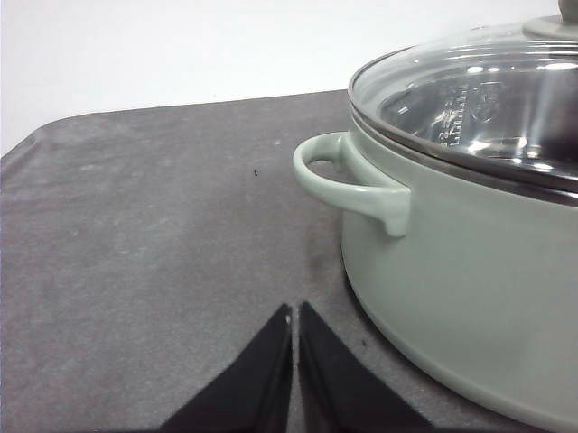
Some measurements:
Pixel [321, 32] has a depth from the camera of 26.0 inches.
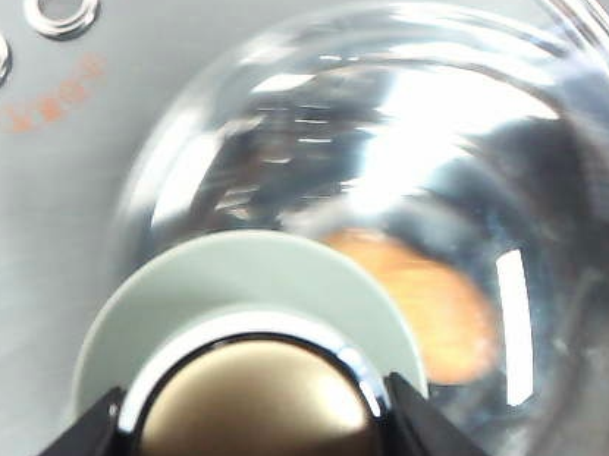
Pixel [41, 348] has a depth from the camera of 15.3 inches.
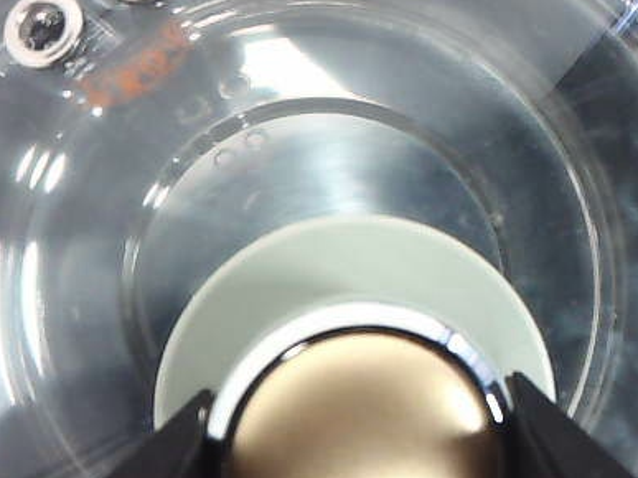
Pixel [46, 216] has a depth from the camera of 8.4 inches.
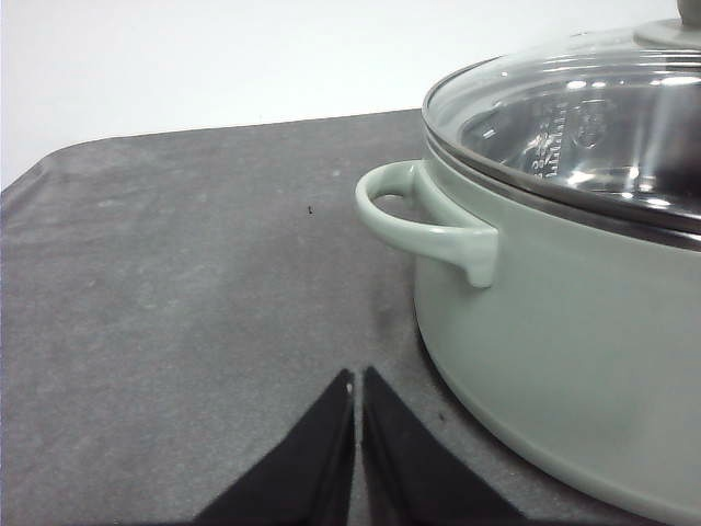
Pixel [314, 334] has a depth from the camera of 12.6 inches.
